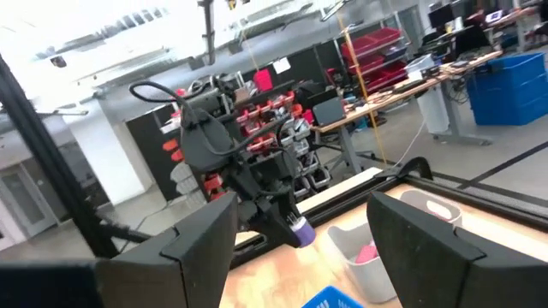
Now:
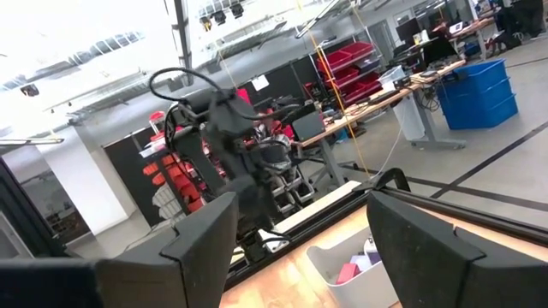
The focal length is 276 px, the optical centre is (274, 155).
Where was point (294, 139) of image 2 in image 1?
[313, 124]
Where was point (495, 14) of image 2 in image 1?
[539, 3]
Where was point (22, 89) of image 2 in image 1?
[52, 60]
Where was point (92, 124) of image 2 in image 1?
[115, 98]
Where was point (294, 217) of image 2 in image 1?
[312, 199]
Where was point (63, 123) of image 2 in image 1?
[88, 96]
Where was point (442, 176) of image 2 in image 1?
[463, 172]
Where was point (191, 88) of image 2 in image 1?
[212, 68]
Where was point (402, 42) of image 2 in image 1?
[433, 30]
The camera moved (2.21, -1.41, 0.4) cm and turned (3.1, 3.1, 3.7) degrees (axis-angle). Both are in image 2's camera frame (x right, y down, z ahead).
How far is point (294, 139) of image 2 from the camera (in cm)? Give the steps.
Match in image 1: (313, 124)
Lens distortion: small
Corrected for the turn = (313, 124) rotated by (-3.1, -3.1, -3.7) degrees = (296, 137)
Disparity in x = 296 − 294 = 2 px, too small to triangulate
Depth ≈ 245.1 cm
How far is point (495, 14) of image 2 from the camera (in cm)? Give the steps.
Match in image 1: (539, 3)
Lens distortion: small
Corrected for the turn = (539, 3) rotated by (-3.1, -3.1, -3.7) degrees = (496, 13)
Disparity in x = 496 − 495 = 1 px, too small to triangulate
Depth ≈ 503.9 cm
